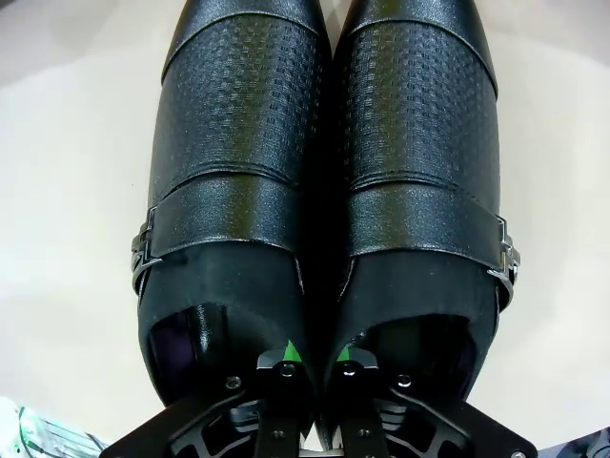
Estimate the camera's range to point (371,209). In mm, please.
102

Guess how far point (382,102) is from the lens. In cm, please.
11.2

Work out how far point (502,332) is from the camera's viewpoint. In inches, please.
7.9

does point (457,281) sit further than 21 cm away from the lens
no

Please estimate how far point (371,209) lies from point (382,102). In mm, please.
40

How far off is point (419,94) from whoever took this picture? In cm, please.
10.9

